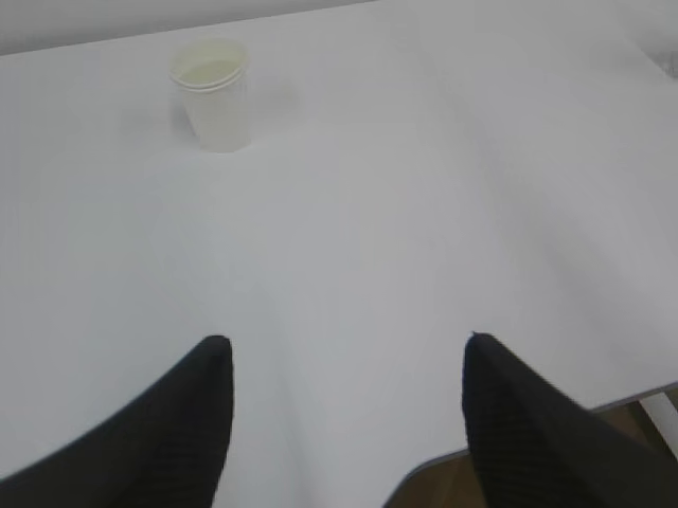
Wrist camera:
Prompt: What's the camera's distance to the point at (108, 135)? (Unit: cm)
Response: 52.7 cm.

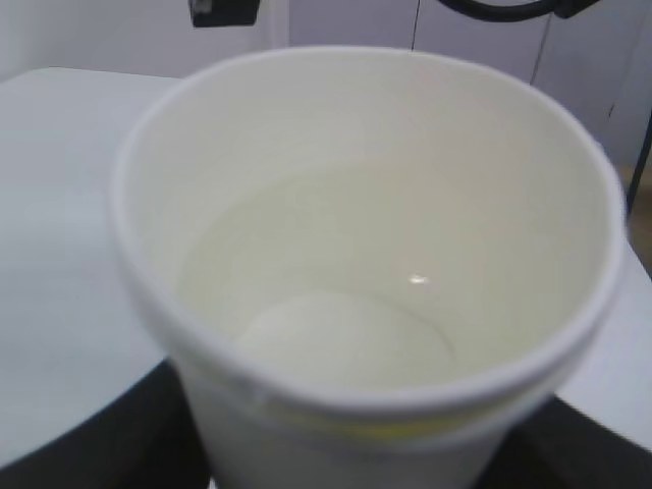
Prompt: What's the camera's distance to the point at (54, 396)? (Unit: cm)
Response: 20.7 cm.

